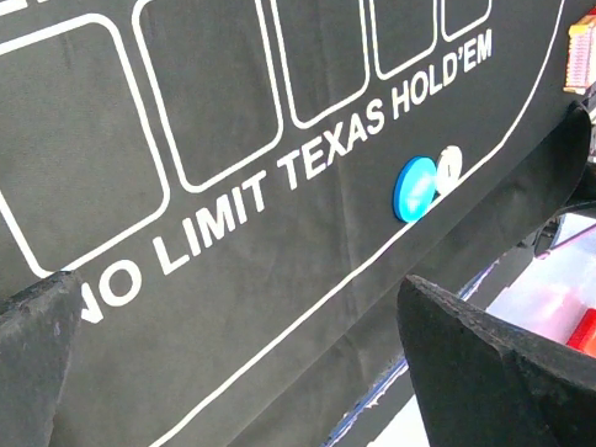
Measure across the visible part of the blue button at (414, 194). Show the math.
True span ≈ 4.8 cm
Endpoints: (411, 220), (419, 158)
Span in pixels = √((419 - 411)² + (220 - 158)²) = 63 px
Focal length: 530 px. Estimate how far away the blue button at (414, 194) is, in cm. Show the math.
Depth = focal length · true span / span in pixels = 530 · 4.8 / 63 = 40.4 cm
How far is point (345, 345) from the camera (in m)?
0.405
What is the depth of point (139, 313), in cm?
26.2
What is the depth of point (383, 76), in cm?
34.2
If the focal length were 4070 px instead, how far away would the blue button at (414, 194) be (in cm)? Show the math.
Depth = focal length · true span / span in pixels = 4070 · 4.8 / 63 = 310.1 cm
